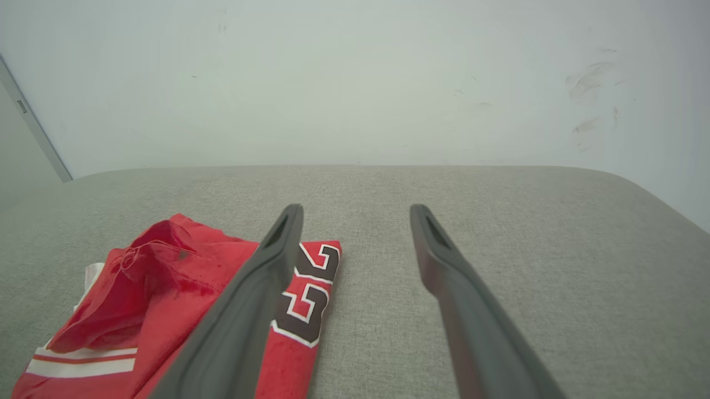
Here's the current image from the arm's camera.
Roughly how far is the garment @ (166,288) from pixel (370,252) in the actual scene (centimetres)?
17.7 centimetres
Find which of pixel (250,129) and the garment @ (166,288) lies farther from the camera.
pixel (250,129)
is the camera less than 20 centimetres away from pixel (610,208)
Write 1 for yes and 0 for no.
0
Can you see whether pixel (148,172) or pixel (220,385) is farther from the camera?
pixel (148,172)
Need depth of pixel (173,116) from the camera. Report lengths in centimetres.
70.0 centimetres
For the log: distance between pixel (313,131) and pixel (173,116) (centimetres)?
38.0 centimetres
In this image, is pixel (370,252) over 13 centimetres away from the camera? Write 1 for yes and 0 for no.
1
